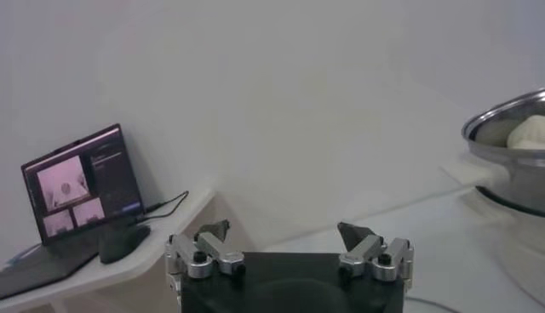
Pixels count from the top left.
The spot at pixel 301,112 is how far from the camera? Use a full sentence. In this image, the depth of the spot at pixel 301,112 is roughly 26.3 inches.
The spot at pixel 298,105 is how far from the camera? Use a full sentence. In this image, the depth of the spot at pixel 298,105 is roughly 26.2 inches.
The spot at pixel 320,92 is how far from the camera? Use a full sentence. In this image, the depth of the spot at pixel 320,92 is roughly 25.6 inches.
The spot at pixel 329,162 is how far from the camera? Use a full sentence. In this image, the depth of the spot at pixel 329,162 is roughly 27.0 inches.
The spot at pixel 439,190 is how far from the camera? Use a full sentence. In this image, the depth of the spot at pixel 439,190 is roughly 26.2 inches.
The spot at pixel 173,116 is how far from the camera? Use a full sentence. In this image, the depth of the spot at pixel 173,116 is roughly 28.1 inches.
